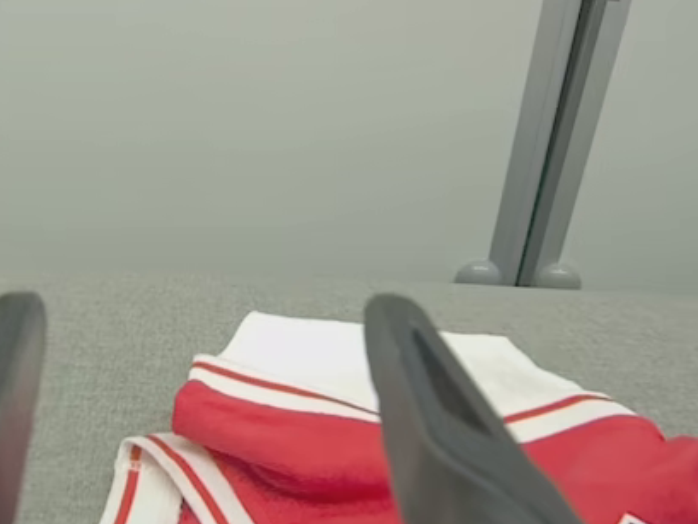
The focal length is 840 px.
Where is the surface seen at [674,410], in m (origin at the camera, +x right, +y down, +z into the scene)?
(0.130, 0.060, 0.357)

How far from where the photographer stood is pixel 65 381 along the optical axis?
331mm

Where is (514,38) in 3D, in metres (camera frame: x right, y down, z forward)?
(0.132, -0.182, 0.696)

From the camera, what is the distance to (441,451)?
0.271ft

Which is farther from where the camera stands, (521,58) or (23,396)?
(521,58)

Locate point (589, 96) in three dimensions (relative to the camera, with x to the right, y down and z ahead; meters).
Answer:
(0.199, -0.140, 0.729)

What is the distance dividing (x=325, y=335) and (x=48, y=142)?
45.5 centimetres

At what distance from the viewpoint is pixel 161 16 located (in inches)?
25.86

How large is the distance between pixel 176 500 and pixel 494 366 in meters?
0.130

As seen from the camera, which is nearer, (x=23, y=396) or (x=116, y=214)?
(x=23, y=396)

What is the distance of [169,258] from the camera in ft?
2.473

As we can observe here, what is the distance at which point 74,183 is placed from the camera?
0.713 m

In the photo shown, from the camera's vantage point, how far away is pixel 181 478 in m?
0.270

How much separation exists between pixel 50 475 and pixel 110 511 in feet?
0.094

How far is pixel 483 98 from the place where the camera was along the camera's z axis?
2.347 feet

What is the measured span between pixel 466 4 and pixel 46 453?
20.44 inches

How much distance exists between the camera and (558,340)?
40.6 cm

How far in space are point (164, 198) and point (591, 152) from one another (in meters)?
0.372

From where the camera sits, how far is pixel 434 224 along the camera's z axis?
30.02 inches

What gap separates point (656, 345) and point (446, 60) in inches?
13.99
